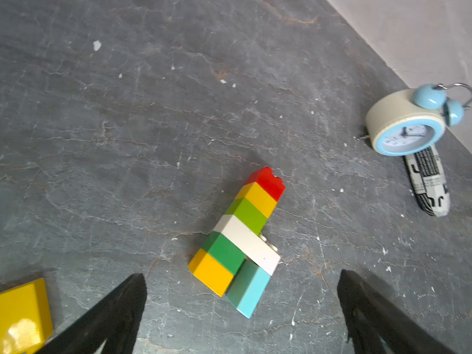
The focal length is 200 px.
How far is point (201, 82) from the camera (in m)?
0.236
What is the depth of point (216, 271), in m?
0.174
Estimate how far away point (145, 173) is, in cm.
19.5
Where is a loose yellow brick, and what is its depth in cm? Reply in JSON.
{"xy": [10, 318], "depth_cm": 13.3}
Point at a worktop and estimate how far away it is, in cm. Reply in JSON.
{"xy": [79, 156], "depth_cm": 17.7}
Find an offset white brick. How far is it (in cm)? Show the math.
Location: (248, 246)
Edge pixels: (242, 251), (255, 234)
Size in pixels = sqrt((255 - 242)^2 + (251 - 234)^2) = 21 px
Actual size: about 1.9 cm
Depth = focal length * actual size / size in pixels = 200 * 1.9 / 21 = 18.1 cm
